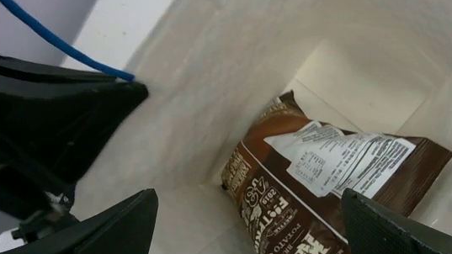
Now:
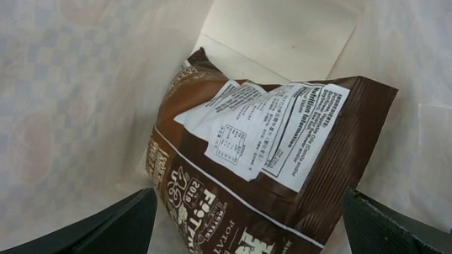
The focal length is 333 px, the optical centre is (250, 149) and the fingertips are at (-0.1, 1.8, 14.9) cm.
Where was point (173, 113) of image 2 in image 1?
[263, 136]
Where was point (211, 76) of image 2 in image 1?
[298, 114]
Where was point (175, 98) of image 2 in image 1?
[266, 124]
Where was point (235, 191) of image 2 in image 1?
[306, 202]
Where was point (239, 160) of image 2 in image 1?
[314, 180]
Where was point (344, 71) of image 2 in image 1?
[412, 130]
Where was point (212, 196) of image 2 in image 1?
[285, 203]
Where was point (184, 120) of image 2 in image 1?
[272, 142]
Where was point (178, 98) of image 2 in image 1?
[269, 125]
